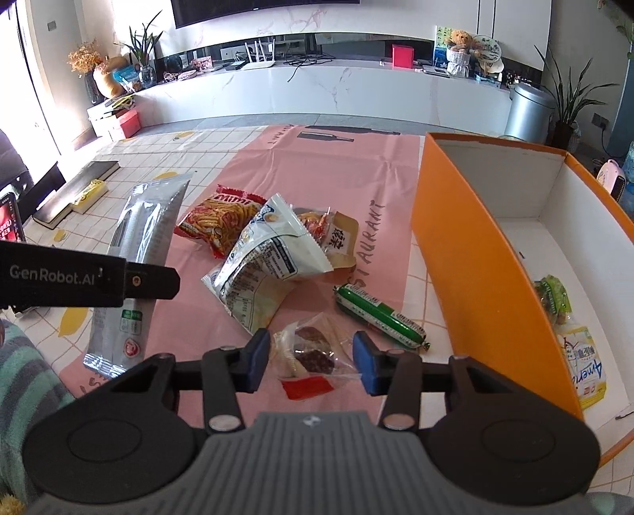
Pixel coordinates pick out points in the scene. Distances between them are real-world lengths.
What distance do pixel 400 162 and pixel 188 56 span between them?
2.104 metres

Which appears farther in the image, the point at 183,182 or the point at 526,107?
the point at 526,107

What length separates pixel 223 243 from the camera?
286 millimetres

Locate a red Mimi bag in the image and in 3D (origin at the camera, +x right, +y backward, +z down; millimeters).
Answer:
(218, 222), at (-96, -284, -45)

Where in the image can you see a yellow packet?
(582, 368)

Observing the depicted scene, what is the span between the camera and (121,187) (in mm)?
440

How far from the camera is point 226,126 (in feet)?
5.126

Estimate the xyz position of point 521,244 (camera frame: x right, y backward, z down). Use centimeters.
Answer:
(25.0, -29.4, -2.8)

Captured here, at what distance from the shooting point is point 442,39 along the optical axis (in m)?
1.198

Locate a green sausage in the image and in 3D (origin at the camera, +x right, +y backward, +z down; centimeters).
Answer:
[380, 312], at (5.2, -23.1, 3.6)

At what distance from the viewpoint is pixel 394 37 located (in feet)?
4.345

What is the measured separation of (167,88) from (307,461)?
2.182 metres

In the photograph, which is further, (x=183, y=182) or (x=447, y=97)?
(x=447, y=97)

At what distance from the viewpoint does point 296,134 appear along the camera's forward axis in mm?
487

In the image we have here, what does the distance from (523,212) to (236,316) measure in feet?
1.199

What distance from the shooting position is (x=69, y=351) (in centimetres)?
23.1

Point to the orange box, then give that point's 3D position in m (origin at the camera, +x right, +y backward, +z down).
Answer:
(467, 257), at (0.111, -0.196, -0.007)

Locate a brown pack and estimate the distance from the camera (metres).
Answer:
(340, 238), 0.307 metres

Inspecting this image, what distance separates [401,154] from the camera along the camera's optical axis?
0.427 m

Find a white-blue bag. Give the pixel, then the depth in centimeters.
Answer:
(269, 253), 23.2 centimeters

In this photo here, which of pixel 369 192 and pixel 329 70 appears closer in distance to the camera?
pixel 369 192

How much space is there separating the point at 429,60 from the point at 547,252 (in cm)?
169.5

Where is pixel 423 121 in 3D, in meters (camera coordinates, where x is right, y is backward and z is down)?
(0.613, -1.444, -0.815)
